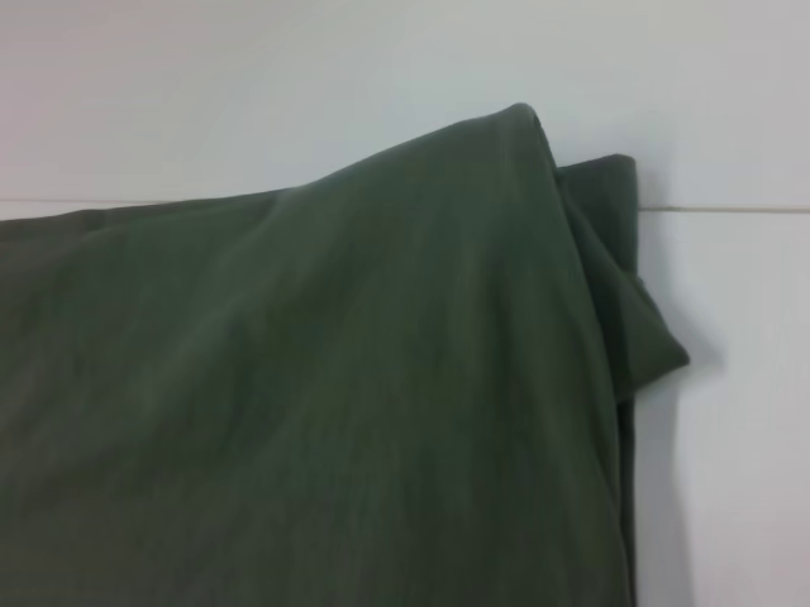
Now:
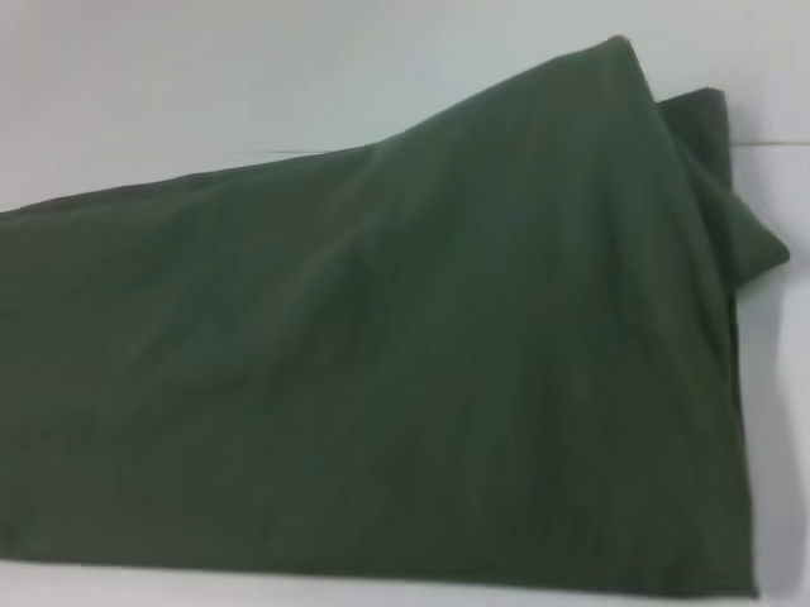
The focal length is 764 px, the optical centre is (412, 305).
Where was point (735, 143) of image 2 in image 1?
[644, 208]
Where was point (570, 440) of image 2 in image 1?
[474, 550]
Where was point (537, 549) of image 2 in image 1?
out of view
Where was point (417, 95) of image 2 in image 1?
[315, 144]
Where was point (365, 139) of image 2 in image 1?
[261, 193]
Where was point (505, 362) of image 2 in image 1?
[407, 458]
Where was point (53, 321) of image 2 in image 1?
out of view
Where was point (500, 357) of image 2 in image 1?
[402, 452]
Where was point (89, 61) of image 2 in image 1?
out of view
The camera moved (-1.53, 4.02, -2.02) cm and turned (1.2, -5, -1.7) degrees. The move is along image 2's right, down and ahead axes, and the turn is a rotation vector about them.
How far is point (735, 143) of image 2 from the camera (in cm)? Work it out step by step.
Match in image 1: (644, 208)
Lens distortion: small
Without the rotation = (644, 208) rotated by (-1.2, 5, 1.7) degrees = (721, 230)
Parallax in y = 230 - 143 = 87 px
Pixels from centre = 230 - 305 = -75 px
Depth = (focal length · move down - pixels from centre · move ahead) / parallax = (764 · 4.02 - (-75) · (-2.02)) / 87 = (3071.28 - 151.5) / 87 = 2919.78 / 87 = 33.6 cm
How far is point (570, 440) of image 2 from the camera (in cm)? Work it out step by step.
Match in image 1: (474, 550)
Lens distortion: small
Without the rotation = (474, 550) rotated by (-1.2, 5, 1.7) degrees = (535, 573)
Parallax in y = 573 - 440 = 133 px
Pixels from centre = 573 - 305 = 268 px
Depth = (focal length · move down - pixels from centre · move ahead) / parallax = (764 · 4.02 - 268 · (-2.02)) / 133 = (3071.28 - (-541.36)) / 133 = 3612.64 / 133 = 27.2 cm
